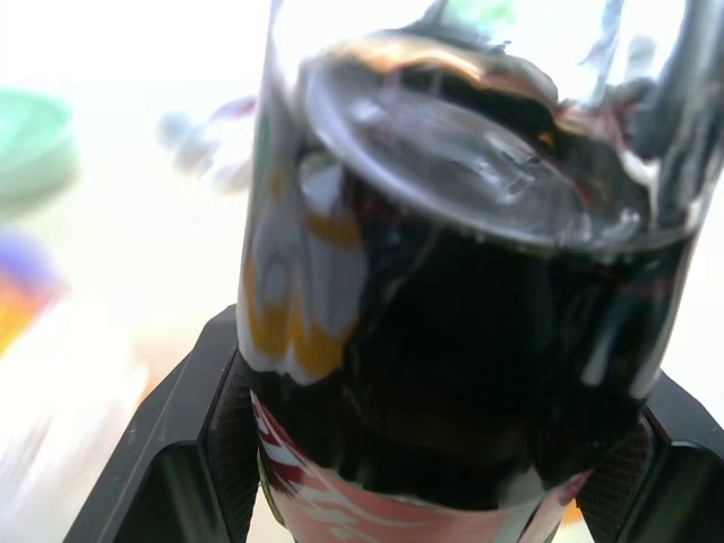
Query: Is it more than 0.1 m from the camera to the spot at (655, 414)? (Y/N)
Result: N
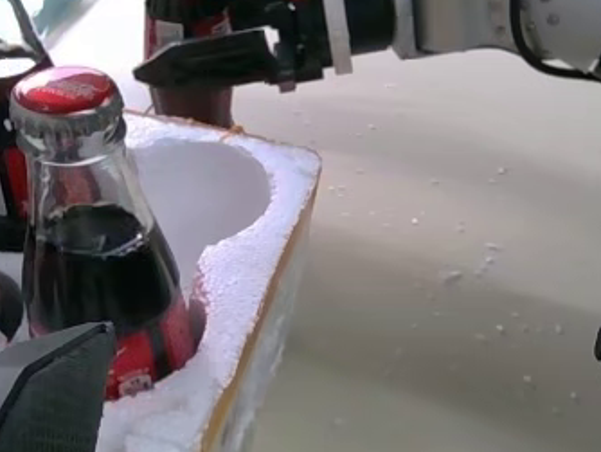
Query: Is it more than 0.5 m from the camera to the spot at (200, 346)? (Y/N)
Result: N
